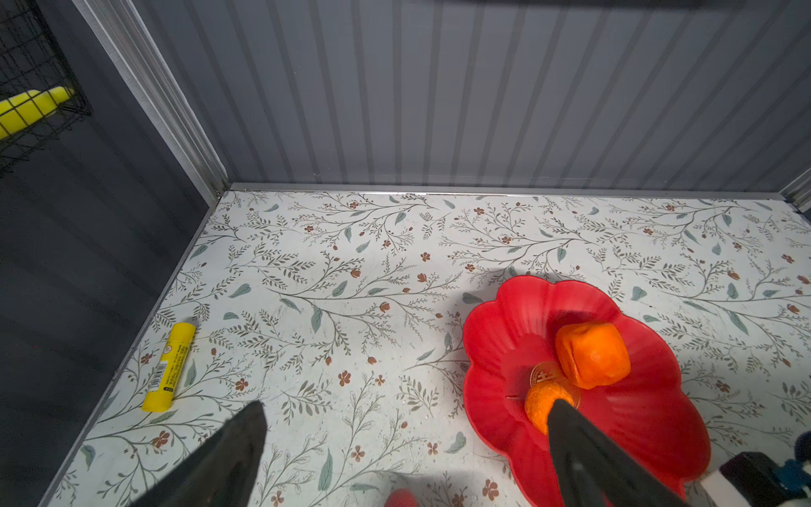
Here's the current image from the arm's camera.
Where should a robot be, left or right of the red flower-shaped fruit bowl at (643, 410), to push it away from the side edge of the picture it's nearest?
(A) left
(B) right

B

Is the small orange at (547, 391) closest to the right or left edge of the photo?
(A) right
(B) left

A

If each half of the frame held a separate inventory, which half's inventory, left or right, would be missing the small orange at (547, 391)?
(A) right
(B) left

B

